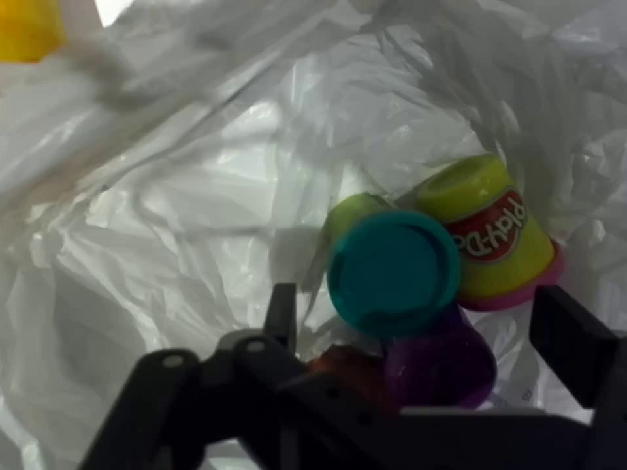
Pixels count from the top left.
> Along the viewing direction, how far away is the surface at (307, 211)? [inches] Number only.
8.5
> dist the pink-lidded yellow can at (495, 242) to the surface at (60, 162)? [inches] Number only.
6.1
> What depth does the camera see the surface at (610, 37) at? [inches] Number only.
5.7
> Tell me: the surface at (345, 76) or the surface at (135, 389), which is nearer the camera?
surface at (135, 389)
